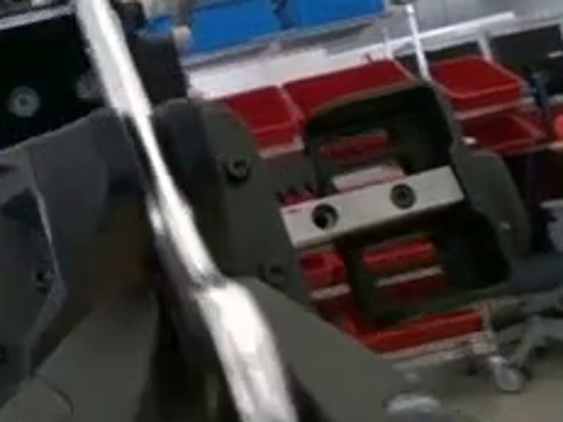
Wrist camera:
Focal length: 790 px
<question>Answer this for the image: the surface at 125,135 closer to the camera than the surface at 244,23? Answer yes or no.</question>
<answer>Yes.</answer>
<question>Determine whether the surface at 64,206 or the surface at 305,374 is closer to the camera.</question>
<answer>The surface at 305,374.</answer>
<question>What is the distance between the camera and the surface at 230,25? Measure in centimeters.</question>
<answer>369.2cm.</answer>
<question>whats closer to the camera the surface at 527,389 or the surface at 96,247</question>
<answer>The surface at 96,247.</answer>
<question>Measure the surface at 305,374 to the surface at 64,206, straight line. Measure in centimeters.</question>
<answer>5.7cm.</answer>
